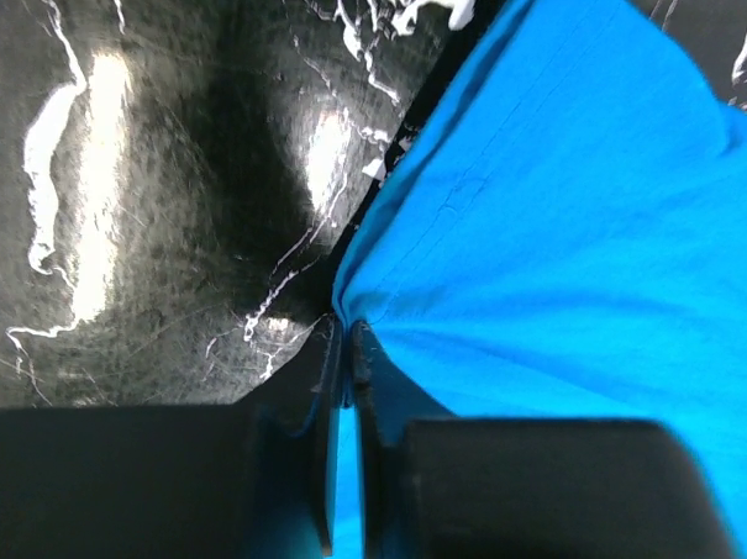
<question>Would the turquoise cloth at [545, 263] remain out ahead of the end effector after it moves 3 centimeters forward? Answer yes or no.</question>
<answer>No.</answer>
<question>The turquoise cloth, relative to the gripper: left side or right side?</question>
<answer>Right, that's it.</answer>
